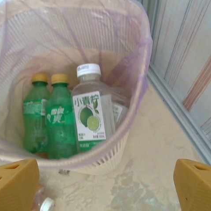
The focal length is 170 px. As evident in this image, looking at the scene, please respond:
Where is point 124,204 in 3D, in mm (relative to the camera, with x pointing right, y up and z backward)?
(42, -221, -386)

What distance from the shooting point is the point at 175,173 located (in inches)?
3.67

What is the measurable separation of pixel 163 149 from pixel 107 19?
1.074 ft

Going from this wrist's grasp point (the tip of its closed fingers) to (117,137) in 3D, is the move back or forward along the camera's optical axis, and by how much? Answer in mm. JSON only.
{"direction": "forward", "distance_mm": 56}

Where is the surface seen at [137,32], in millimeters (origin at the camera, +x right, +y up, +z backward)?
(45, 104, -245)

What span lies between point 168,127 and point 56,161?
378mm

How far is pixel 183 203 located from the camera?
85 mm

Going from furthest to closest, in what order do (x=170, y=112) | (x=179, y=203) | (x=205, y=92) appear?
(x=170, y=112) → (x=205, y=92) → (x=179, y=203)

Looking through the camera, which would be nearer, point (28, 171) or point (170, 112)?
point (28, 171)

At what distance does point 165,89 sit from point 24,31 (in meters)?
0.434

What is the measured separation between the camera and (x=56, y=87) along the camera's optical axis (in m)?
0.317

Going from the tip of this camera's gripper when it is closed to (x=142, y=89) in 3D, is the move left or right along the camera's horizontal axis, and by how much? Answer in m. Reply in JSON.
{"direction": "right", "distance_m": 0.038}

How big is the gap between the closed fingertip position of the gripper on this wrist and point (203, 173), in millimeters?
46

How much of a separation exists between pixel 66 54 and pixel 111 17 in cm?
13.5

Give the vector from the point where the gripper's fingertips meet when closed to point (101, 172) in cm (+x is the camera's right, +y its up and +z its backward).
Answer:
(-0.9, -11.0, -27.8)

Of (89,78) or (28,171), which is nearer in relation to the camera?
(28,171)

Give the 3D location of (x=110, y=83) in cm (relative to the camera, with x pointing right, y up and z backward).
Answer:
(1.2, 5.3, -41.9)

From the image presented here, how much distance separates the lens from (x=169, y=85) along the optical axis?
56.7cm

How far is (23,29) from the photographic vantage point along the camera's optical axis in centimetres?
29.5

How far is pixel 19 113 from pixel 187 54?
40.7 centimetres

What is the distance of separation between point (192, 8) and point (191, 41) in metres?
0.069

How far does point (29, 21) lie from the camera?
0.960 feet

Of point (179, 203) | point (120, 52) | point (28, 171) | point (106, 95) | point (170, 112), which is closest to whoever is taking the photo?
point (28, 171)

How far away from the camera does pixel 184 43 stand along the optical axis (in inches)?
16.65

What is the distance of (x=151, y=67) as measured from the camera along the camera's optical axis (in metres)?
0.610

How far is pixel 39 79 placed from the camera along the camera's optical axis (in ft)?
1.162
